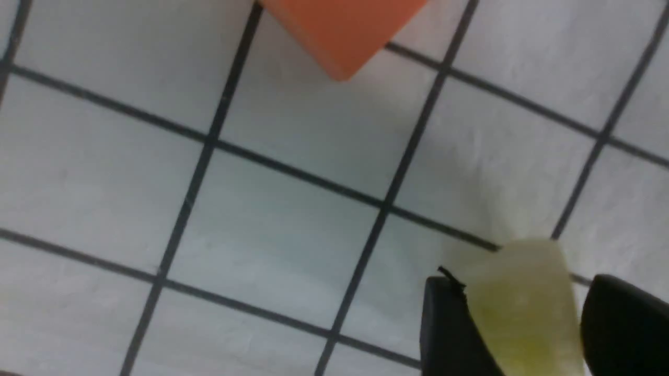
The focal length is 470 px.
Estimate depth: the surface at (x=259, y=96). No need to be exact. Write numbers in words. Twelve centimetres.
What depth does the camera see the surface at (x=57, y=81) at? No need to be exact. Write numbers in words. Eleven centimetres.
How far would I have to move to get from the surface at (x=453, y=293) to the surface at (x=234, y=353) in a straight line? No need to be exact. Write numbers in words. Six centimetres.
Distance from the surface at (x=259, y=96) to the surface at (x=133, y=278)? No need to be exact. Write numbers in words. Six centimetres.
